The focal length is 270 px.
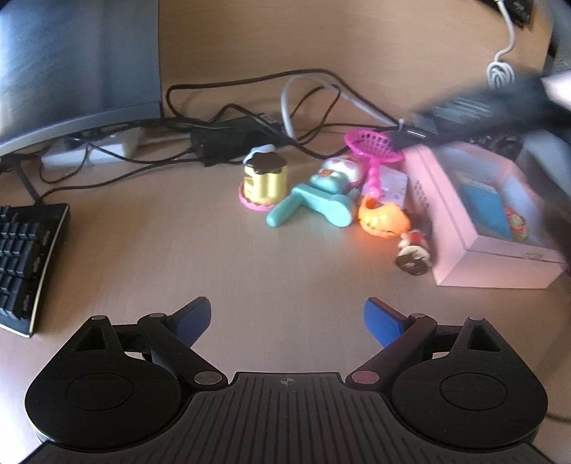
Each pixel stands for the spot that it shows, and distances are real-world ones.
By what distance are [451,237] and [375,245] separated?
7.3 cm

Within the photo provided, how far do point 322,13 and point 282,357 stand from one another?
0.38 meters

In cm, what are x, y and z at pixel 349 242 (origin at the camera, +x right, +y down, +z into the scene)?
(5.8, 0.7, 23.8)

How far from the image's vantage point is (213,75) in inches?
11.98

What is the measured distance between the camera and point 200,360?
6.7cm

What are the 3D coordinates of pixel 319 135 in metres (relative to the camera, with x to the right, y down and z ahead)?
(0.049, -0.148, 0.373)

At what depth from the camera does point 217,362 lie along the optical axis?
0.519 feet

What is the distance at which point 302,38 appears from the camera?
0.27 m

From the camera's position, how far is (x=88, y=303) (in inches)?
6.69

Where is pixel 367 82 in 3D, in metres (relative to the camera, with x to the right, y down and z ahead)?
(0.115, -0.217, 0.322)

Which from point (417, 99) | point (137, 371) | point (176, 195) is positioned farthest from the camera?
point (417, 99)

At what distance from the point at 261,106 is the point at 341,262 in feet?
0.83

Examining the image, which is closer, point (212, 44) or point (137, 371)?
point (137, 371)

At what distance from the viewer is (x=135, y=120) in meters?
0.20

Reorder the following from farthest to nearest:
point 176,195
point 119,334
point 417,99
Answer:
point 417,99 → point 176,195 → point 119,334

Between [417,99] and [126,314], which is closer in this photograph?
[126,314]

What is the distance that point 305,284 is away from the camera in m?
0.21

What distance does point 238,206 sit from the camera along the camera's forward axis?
259mm

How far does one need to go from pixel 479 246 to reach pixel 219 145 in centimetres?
28.6

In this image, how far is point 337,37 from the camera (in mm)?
272

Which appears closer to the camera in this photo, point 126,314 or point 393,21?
point 126,314

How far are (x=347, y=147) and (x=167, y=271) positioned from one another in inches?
10.84

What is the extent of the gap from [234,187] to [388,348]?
0.783 feet
